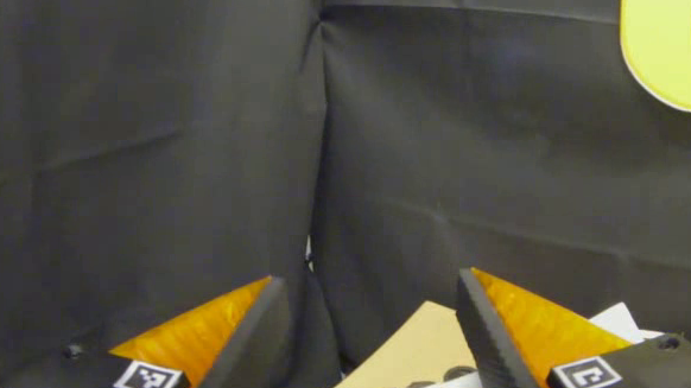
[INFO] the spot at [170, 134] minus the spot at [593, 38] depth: 13.7 centimeters
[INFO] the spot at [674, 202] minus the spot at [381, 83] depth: -22.6 centimeters
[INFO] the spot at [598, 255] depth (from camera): 53.6 centimeters
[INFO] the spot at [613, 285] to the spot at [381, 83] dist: 60.1 centimeters
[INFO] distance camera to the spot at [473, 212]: 64.1 centimeters
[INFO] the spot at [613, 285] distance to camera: 53.6 centimeters
